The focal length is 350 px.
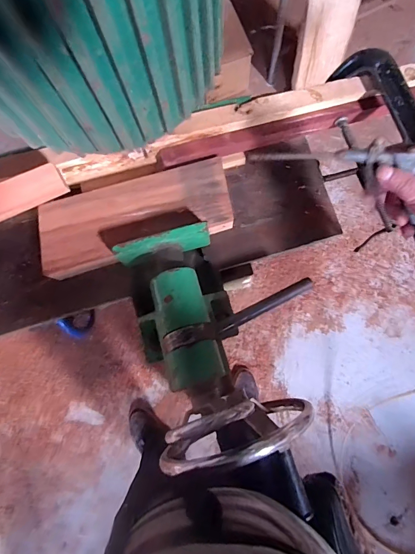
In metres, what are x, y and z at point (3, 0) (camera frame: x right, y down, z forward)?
(-0.085, -0.116, 0.145)

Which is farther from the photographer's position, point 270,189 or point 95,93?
point 270,189

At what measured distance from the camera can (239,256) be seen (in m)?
0.526

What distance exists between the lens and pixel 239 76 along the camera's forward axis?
1.323 m

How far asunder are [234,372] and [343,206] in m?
0.780

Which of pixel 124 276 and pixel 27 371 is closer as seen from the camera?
pixel 124 276

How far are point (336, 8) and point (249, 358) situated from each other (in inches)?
49.77

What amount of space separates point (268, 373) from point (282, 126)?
39.35 inches

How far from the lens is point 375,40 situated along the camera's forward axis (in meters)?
1.476

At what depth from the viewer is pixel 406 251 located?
4.355 feet

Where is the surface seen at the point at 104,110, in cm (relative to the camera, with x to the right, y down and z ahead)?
(-6.6, -10.8, 22.6)

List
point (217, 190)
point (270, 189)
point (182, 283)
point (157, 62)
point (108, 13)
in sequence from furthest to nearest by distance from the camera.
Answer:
point (270, 189) → point (217, 190) → point (182, 283) → point (157, 62) → point (108, 13)

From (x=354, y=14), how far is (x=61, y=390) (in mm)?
1671

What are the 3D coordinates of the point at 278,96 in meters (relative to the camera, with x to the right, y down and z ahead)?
(0.101, -0.258, 0.472)

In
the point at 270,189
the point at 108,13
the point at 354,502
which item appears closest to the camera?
the point at 108,13

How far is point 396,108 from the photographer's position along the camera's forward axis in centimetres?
44.9

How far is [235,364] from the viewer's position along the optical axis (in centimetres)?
132.8

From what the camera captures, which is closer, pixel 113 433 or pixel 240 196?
pixel 240 196

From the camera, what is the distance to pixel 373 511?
1216 mm

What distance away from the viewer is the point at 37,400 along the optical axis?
1323 mm

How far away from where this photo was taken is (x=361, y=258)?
1405mm

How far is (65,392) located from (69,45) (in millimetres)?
1330

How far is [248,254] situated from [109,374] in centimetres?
98.1
